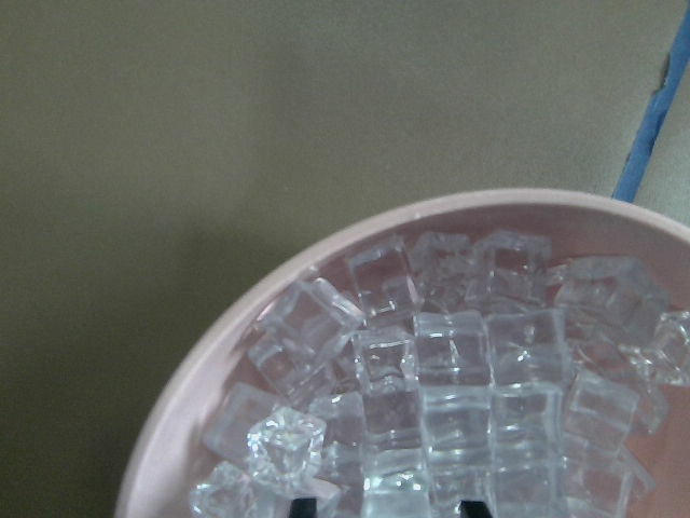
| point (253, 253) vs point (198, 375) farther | Point (253, 253). |
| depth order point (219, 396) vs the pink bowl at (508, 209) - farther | Point (219, 396). |
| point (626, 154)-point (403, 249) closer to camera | Point (403, 249). |
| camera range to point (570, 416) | 6.8 in. |
